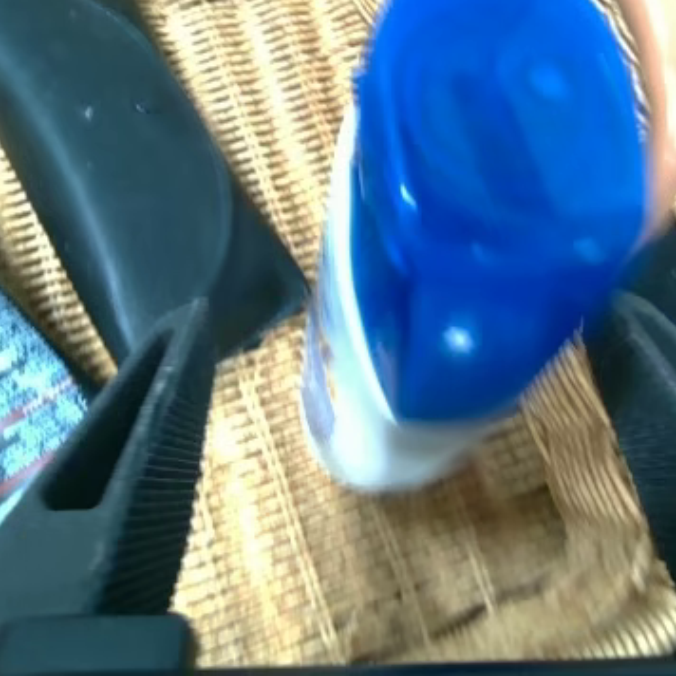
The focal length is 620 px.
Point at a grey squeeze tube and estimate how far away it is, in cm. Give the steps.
Location: (164, 240)
Opposite edges: (32, 202), (196, 110)
Size in the image = √((196 - 32)² + (202 - 110)²) = 188 px
Actual size ≈ 6.6 cm
Depth = focal length · actual size / size in the image = 620 · 6.6 / 188 = 21.8 cm
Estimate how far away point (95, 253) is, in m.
0.20
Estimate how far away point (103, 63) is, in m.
0.22
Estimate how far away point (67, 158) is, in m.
0.20
